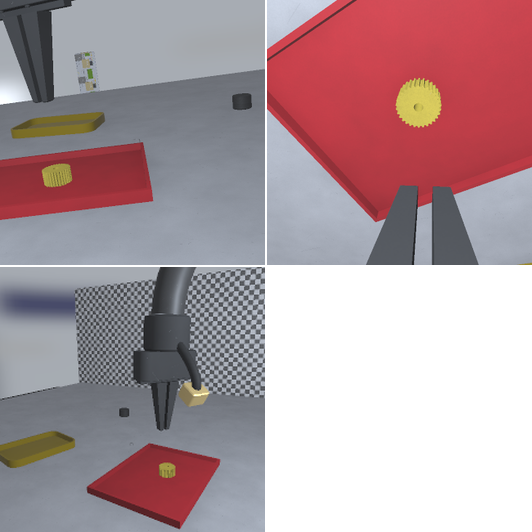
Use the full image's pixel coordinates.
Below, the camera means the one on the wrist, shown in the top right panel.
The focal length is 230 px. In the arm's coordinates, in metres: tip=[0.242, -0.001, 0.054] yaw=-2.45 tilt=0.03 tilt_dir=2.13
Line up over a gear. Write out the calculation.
Gear: pixel (421, 97)
Where the gripper would land: (427, 117)
Offset right in the image ≈ -0.004 m
Offset up in the image ≈ 0.014 m
Image right, in the arm's axes = (cos(yaw), sin(yaw)) = (cos(-2.45), sin(-2.45)) = (-0.770, -0.638)
Image up, in the arm's axes = (-sin(yaw), cos(yaw)) = (0.638, -0.770)
Move = offset right * image right + offset up * image up = -0.004 * (-0.770, -0.638) + 0.014 * (0.638, -0.770) = (0.012, -0.008) m
New position = tip + move = (0.242, -0.001) + (0.012, -0.008) = (0.254, -0.009) m
Distance to move = sqrt(0.012^2 + (-0.008)^2) = 0.014 m
Lined up to begin with (within 0.02 m)? 0.014 < 0.02, so yes
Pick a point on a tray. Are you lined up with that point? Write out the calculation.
Tray: pixel (482, 74)
Where the gripper would land: (427, 117)
Offset right in the image ≈ 0.035 m
Offset up in the image ≈ 0.024 m
Image right, in the arm's axes = (cos(yaw), sin(yaw)) = (cos(-2.45), sin(-2.45)) = (-0.770, -0.638)
Image up, in the arm's axes = (-sin(yaw), cos(yaw)) = (0.638, -0.770)
Move = offset right * image right + offset up * image up = 0.035 * (-0.770, -0.638) + 0.024 * (0.638, -0.770) = (-0.012, -0.041) m
New position = tip + move = (0.242, -0.001) + (-0.012, -0.041) = (0.230, -0.042) m
Distance to move = sqrt((-0.012)^2 + (-0.041)^2) = 0.043 m
Lined up (within 0.02 m)? 0.043 >= 0.02, so no
